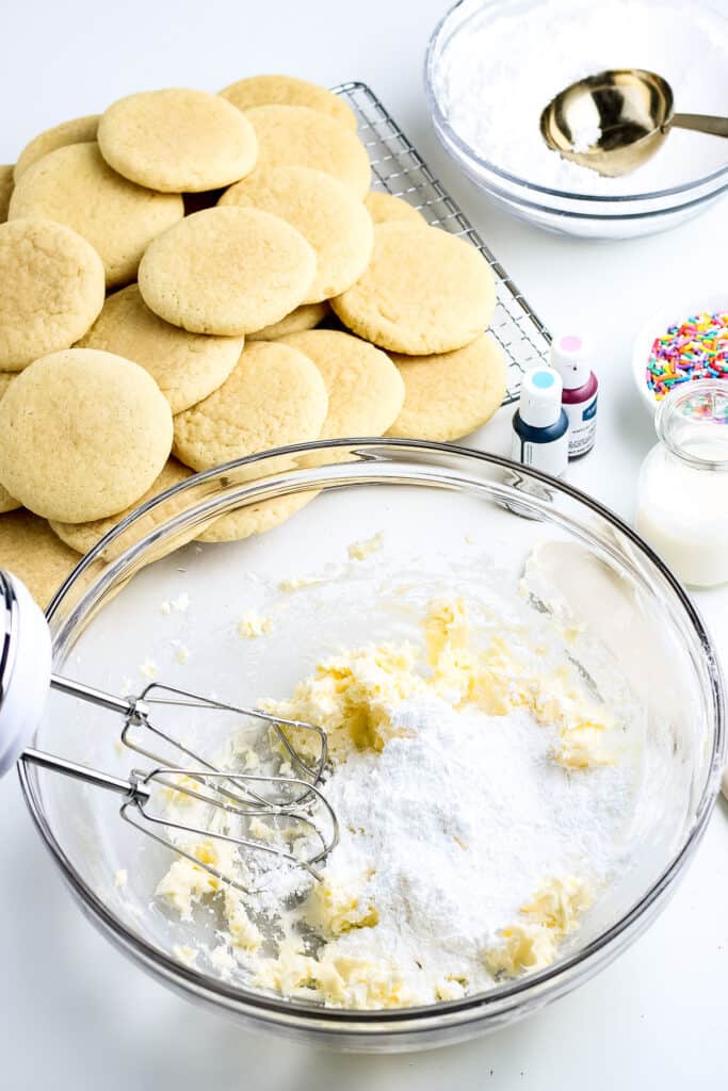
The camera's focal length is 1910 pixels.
Q: camera to the sugar cookie at pixel 226,272 distance pls
(in cm) No need to be exact. Don't use digits.
A: Eighty-three centimetres
Q: Looking at this photo, what's the depth of the round golden cookie at pixel 97,207, in cm? No need to be exact. Don't use digits.
A: Eighty-seven centimetres
Q: How far from the camera would you say the food coloring bottle at pixel 577,391 is, in cm? No need to be exact. Don't use digits.
A: Eighty-three centimetres
